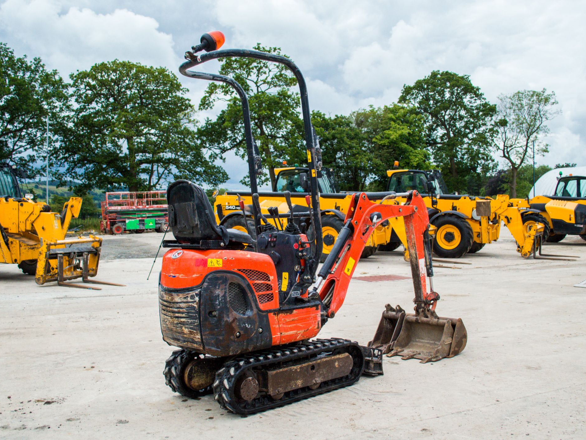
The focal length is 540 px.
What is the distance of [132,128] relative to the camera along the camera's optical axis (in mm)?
38201

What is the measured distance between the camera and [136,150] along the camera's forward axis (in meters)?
38.3

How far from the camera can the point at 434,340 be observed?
599 cm

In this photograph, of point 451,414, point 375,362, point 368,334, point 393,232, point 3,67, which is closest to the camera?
point 451,414

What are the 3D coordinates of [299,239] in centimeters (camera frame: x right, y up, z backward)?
(5, -17, -461)

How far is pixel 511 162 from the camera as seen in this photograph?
162 ft

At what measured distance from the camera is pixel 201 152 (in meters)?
40.2

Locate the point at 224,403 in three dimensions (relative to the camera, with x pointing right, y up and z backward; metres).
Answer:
(-0.52, -1.38, -4.03)

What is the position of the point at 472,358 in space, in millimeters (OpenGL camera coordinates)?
(1871, -1441, -5568)

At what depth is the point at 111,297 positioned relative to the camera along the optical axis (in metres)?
9.59

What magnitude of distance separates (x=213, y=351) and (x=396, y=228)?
966cm

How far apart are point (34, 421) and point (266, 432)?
71.0 inches

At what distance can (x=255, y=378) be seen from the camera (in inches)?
164

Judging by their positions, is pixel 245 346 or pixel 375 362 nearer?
pixel 245 346

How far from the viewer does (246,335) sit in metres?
4.12

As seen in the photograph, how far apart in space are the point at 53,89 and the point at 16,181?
93.8ft

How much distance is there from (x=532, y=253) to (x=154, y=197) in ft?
85.2

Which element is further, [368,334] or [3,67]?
[3,67]

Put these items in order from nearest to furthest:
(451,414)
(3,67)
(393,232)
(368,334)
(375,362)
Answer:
(451,414)
(375,362)
(368,334)
(393,232)
(3,67)

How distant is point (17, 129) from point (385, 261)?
33236 mm

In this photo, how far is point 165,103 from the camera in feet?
133

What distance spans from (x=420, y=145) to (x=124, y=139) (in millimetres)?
22449

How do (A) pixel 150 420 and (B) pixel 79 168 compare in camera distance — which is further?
(B) pixel 79 168
